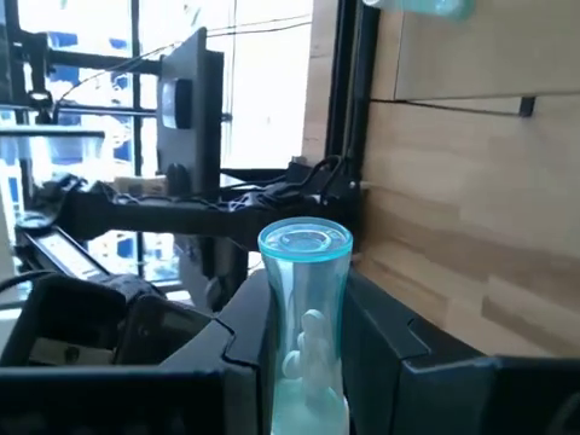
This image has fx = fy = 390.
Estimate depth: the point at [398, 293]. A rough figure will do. ~20 inches
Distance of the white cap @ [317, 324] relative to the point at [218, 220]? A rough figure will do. ~17 inches
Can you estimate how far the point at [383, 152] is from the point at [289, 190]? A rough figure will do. ~6 inches
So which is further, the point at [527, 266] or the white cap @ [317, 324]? The point at [527, 266]
